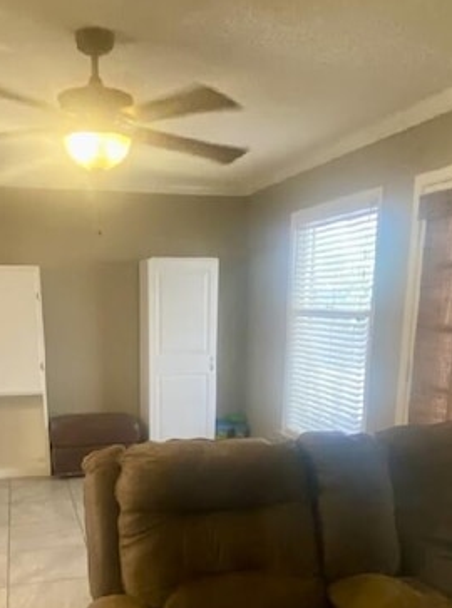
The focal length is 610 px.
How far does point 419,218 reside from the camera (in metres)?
3.43

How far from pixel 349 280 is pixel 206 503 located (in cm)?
262

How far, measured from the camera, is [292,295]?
489 centimetres

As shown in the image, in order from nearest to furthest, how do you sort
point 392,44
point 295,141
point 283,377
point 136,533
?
point 136,533 < point 392,44 < point 295,141 < point 283,377

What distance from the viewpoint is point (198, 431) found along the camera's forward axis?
5.19 m

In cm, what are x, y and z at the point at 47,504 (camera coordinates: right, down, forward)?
(-128, 145, 405)

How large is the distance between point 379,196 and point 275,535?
2.48m

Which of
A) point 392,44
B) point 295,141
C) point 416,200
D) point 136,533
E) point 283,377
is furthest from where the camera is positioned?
point 283,377

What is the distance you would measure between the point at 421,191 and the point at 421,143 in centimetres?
25

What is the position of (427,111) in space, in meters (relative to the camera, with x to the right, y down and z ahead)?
(0.99, -0.90, 3.42)

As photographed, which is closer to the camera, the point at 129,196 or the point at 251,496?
the point at 251,496

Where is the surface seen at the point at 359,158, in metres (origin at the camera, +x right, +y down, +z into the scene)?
(0.79, -0.81, 4.04)

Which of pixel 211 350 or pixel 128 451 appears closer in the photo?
pixel 128 451

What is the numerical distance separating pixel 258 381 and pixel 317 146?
2.04 m

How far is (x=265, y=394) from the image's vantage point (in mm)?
5304

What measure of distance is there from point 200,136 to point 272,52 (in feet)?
4.13

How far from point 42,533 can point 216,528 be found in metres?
2.20

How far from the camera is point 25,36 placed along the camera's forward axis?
2.48m

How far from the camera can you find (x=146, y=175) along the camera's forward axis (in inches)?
200

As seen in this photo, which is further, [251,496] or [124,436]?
[124,436]

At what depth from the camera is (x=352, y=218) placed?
13.6ft

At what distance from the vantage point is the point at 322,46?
106 inches

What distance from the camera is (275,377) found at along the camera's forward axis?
16.8 feet
